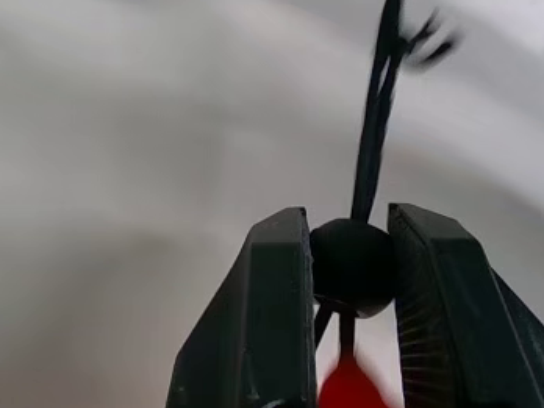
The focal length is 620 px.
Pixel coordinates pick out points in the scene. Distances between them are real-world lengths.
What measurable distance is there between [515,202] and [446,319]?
168 millimetres

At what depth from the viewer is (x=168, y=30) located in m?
0.184

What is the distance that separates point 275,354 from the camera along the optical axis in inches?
2.56

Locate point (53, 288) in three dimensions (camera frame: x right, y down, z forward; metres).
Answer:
(-0.042, 0.016, 0.120)

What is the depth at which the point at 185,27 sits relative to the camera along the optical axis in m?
0.189

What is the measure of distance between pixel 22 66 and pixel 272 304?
108 millimetres

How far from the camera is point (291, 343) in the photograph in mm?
66

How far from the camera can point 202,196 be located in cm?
15.1

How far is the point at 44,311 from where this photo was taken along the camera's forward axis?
0.117 meters

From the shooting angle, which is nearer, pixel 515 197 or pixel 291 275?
pixel 291 275

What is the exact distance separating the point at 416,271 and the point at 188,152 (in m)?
0.087

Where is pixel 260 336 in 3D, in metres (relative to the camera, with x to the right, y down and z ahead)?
(-0.001, 0.014, 0.067)

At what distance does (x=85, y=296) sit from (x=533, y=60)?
28.2 centimetres

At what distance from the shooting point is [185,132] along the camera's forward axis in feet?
0.529

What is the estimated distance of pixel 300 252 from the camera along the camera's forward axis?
79 millimetres

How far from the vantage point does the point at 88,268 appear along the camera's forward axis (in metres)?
0.126

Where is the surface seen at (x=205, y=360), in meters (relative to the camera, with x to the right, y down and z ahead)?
(-0.007, 0.017, 0.068)

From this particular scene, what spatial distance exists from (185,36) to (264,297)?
0.435ft

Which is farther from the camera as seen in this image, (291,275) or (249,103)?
(249,103)

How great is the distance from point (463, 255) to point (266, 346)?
0.096 ft

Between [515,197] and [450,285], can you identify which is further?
[515,197]
